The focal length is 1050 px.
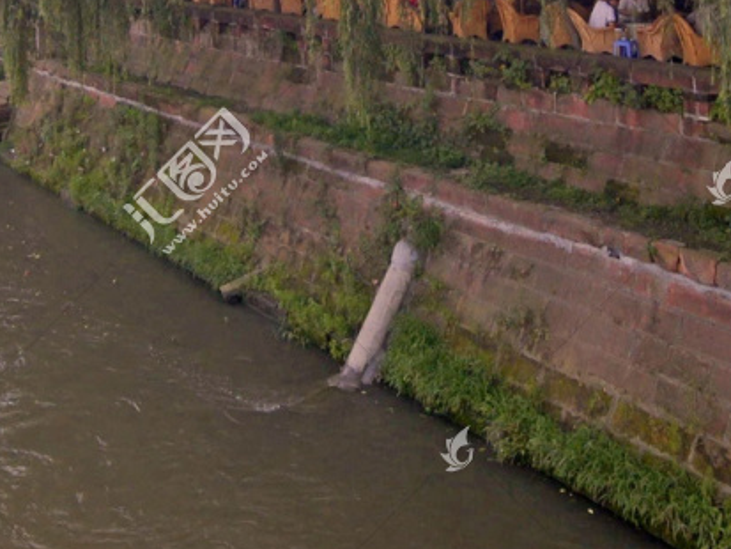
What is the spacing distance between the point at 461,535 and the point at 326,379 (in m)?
2.96

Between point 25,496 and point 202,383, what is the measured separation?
107 inches

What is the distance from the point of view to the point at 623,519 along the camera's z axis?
9743 millimetres

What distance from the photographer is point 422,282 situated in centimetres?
1212

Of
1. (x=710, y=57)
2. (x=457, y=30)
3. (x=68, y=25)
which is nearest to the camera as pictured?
(x=710, y=57)

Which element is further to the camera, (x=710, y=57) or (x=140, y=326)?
(x=140, y=326)

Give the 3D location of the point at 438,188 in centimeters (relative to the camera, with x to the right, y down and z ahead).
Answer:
(80, -98, 1213)

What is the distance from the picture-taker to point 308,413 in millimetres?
11403

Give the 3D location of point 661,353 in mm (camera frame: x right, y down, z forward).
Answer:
(2542, 664, 9877)

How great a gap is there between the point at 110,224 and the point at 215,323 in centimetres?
423

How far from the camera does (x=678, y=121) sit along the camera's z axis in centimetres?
1087

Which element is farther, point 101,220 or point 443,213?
point 101,220

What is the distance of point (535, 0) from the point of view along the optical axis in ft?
41.5

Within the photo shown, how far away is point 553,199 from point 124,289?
20.1 feet

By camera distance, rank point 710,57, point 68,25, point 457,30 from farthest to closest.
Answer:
point 68,25, point 457,30, point 710,57

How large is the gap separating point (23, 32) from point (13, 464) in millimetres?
9815

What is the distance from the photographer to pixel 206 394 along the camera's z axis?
1175 cm

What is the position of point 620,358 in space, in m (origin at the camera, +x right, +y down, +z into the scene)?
(2.27, 0.74, 10.17)

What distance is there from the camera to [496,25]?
13.1m

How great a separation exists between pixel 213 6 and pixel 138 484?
9.49m

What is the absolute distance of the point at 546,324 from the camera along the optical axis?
10848 millimetres

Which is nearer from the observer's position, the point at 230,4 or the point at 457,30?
the point at 457,30

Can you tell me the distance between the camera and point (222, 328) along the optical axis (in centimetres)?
1332
